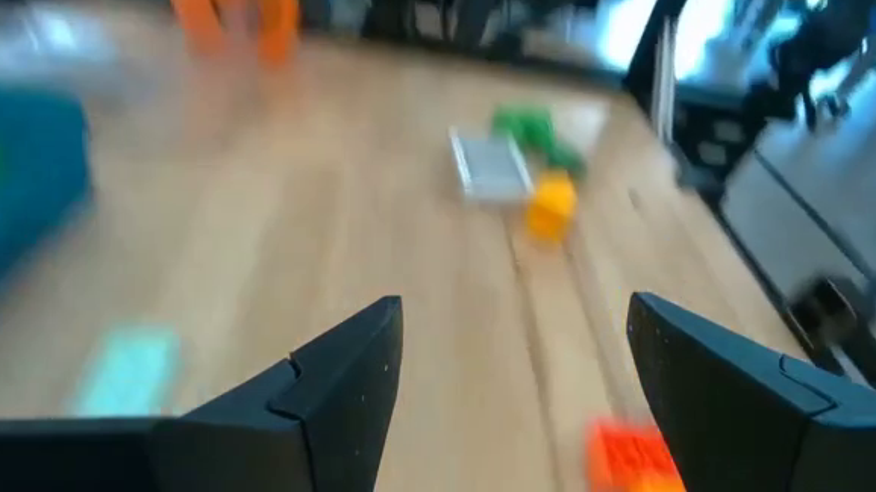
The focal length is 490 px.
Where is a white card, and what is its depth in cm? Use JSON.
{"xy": [491, 167], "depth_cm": 45.0}
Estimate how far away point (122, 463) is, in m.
0.036
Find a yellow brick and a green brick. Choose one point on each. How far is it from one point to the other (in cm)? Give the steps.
Yellow brick: at (550, 206), depth ≈ 40.7 cm
Green brick: at (528, 132), depth ≈ 51.7 cm
Offset across the image ≈ 8.2 cm
Depth offset = 51.7 − 40.7 = 11.0 cm
Distance = √(offset across the image² + depth offset²) = √(8.2² + 11.0²) = 13.7 cm
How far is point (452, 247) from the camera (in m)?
0.385
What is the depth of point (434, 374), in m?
0.295
